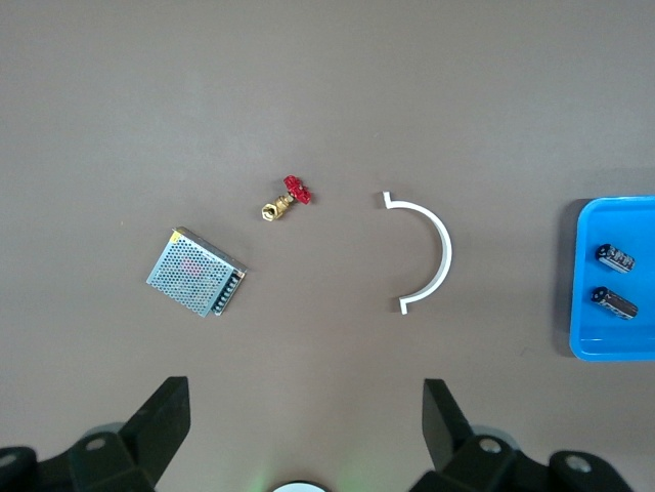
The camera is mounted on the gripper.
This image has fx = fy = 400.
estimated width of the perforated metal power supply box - 12.6 centimetres
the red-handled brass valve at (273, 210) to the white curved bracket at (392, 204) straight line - 18.4 centimetres
